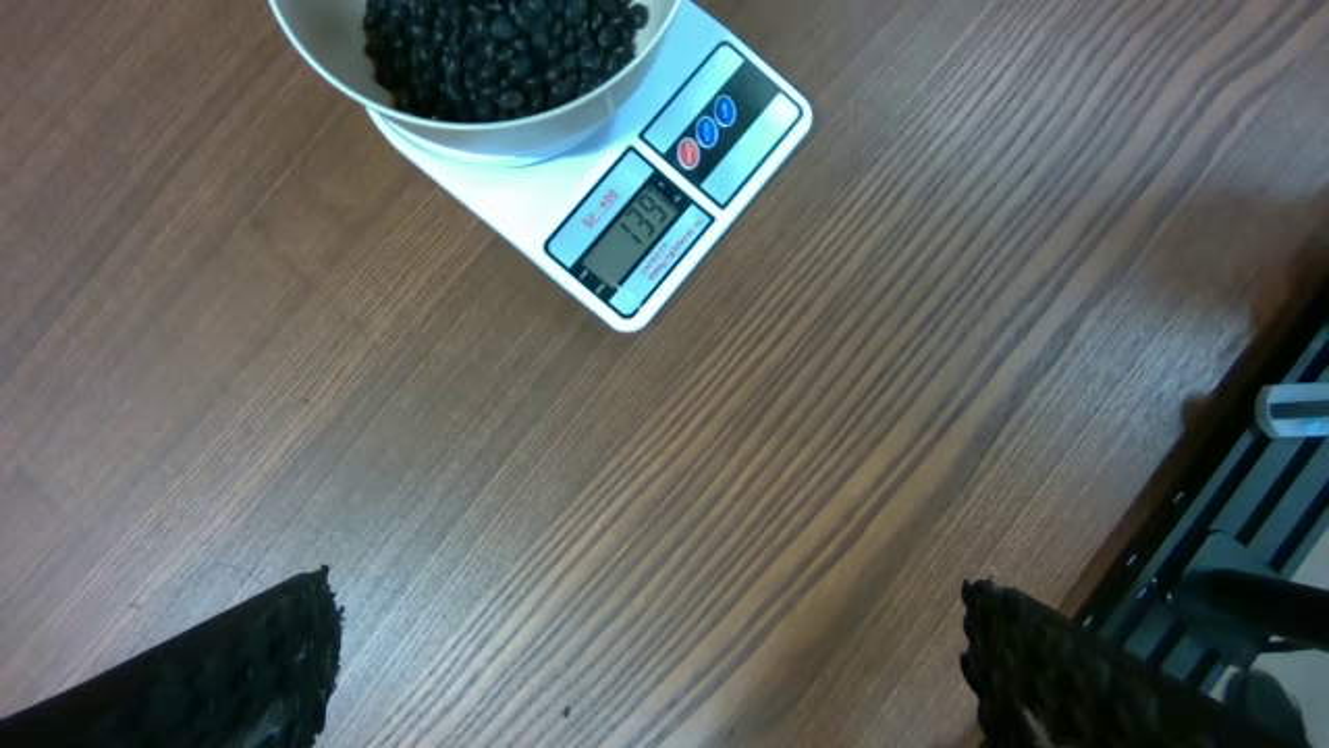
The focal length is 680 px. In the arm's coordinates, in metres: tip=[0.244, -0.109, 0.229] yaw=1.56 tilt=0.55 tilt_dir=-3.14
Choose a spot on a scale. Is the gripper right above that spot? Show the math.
Scale: at (615, 210)
Spot straight below the gripper: (669, 491)
Gap right in the picture ≈ -0.027 m
Gap up in the picture ≈ 0.136 m
Picture right, in the arm's axes = (cos(yaw), sin(yaw)) = (cos(1.56), sin(1.56)) = (0.011, 1.000)
Picture up, in the arm's axes = (-sin(yaw), cos(yaw)) = (-1.000, 0.011)
Move = gap right × picture right + gap up × picture up = -0.027 × (0.011, 1.000) + 0.136 × (-1.000, 0.011) = (-0.136, -0.026) m
Goal = tip + move = (0.244, -0.109) + (-0.136, -0.026) = (0.108, -0.135) m
Length of the move = √((-0.136)² + (-0.026)²) = 0.138 m
Lined up (within 0.02 m)? 0.138 ≥ 0.02, so no
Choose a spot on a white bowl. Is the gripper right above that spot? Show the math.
White bowl: at (482, 138)
Spot straight below the gripper: (669, 491)
Gap right in the picture ≈ -0.074 m
Gap up in the picture ≈ 0.140 m
Picture right, in the arm's axes = (cos(yaw), sin(yaw)) = (cos(1.56), sin(1.56)) = (0.011, 1.000)
Picture up, in the arm's axes = (-sin(yaw), cos(yaw)) = (-1.000, 0.011)
Move = gap right × picture right + gap up × picture up = -0.074 × (0.011, 1.000) + 0.140 × (-1.000, 0.011) = (-0.141, -0.072) m
Goal = tip + move = (0.244, -0.109) + (-0.141, -0.072) = (0.103, -0.181) m
Length of the move = √((-0.141)² + (-0.072)²) = 0.158 m
Lined up (within 0.02 m)? 0.158 ≥ 0.02, so no
